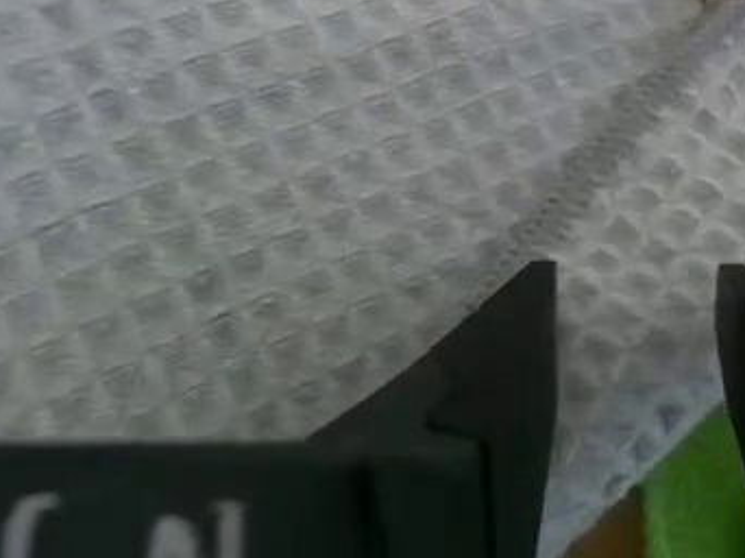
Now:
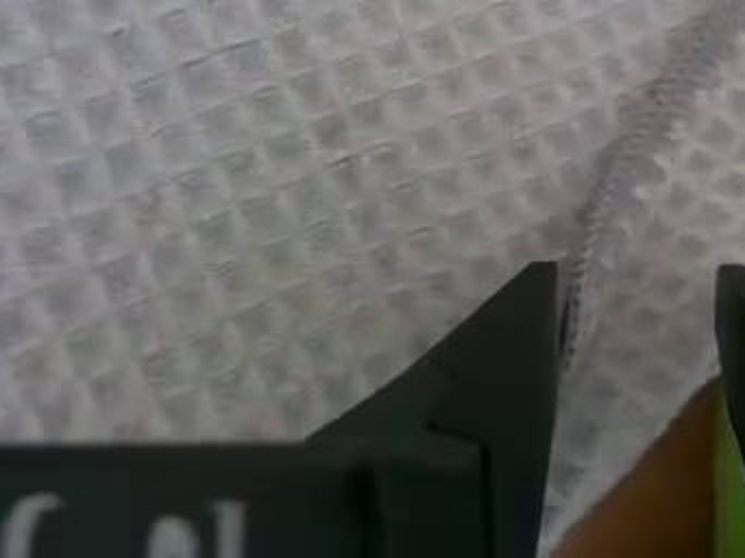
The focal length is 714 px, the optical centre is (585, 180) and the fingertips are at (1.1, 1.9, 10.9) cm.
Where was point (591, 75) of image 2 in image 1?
[487, 204]
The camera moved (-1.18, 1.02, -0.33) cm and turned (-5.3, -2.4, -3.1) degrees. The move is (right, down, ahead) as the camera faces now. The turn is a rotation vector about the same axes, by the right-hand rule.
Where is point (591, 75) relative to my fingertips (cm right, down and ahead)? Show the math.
Same point in image 1: (487, 204)
Lens distortion: small
Without the rotation = (487, 204) rotated by (5.3, 2.4, 3.1) degrees = (518, 133)
Parallax in x = 518 − 591 = -73 px
Pixels from centre = 518 − 585 = -67 px
Depth = (focal length × move right − pixels from centre × move ahead) / parallax = (714 × (-1.18) − (-67) × (-0.33)) / (-73) = (-842.52 − 22.11) / (-73) = -864.63 / (-73) = 11.8 cm
Right of the camera = (x − centre x) × depth / focal length = (591 − 585) × 11.8 / 714 = 0.1 cm
Down from the camera = (y − centre y) × depth / focal length = (75 − 180) × 11.8 / 714 = -1.7 cm
From the fingertips = (right, down, depth) − fingertips = (0.1, -1.7, 11.8) − (1.1, 1.9, 10.9) = (-1.0, -3.6, 0.9) cm
Between the fingers? no
